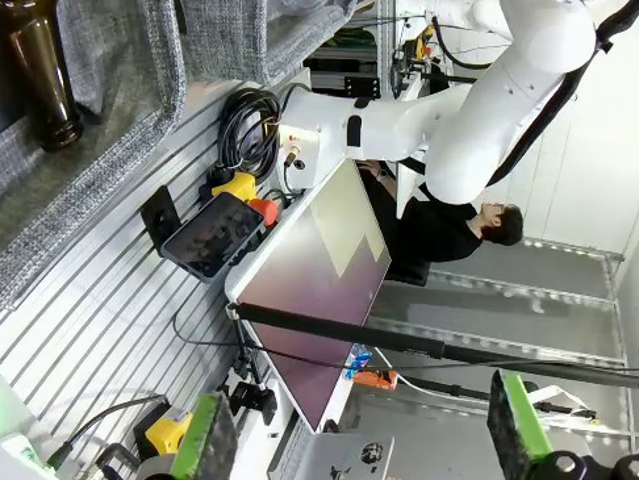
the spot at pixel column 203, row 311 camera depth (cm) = 73
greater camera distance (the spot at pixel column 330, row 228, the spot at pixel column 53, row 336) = spot at pixel column 330, row 228
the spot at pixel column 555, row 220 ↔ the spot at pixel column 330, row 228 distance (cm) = 331
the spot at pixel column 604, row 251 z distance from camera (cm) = 368
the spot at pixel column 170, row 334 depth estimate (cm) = 65
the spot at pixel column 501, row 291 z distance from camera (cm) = 360
